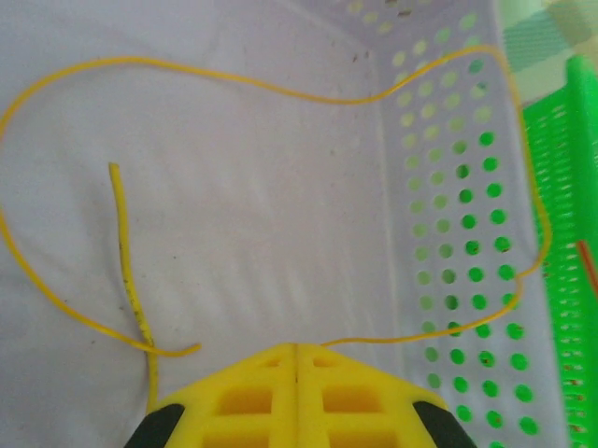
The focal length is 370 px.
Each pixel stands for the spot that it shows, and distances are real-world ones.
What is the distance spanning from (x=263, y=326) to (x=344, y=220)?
7.8 centimetres

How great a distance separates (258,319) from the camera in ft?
0.524

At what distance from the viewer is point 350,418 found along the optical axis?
0.195 feet

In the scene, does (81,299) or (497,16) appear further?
(497,16)

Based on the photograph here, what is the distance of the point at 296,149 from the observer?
7.56 inches

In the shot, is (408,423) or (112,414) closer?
(408,423)

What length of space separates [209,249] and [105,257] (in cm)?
4.0

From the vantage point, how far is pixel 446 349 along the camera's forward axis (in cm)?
20.2

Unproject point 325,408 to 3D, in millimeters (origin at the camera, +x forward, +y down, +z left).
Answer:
(67, 34, -6)

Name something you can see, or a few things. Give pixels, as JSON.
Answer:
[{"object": "yellow cable", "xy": [234, 79]}]

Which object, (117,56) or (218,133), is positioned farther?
(218,133)

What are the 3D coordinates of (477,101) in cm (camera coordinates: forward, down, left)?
(20.8, -7.1, -10.5)

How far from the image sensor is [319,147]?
20.4cm

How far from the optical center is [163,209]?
0.140 meters

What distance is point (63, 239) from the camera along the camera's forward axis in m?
0.116

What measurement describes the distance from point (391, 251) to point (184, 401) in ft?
0.613

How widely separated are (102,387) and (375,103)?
222mm

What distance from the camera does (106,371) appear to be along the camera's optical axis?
4.65 inches
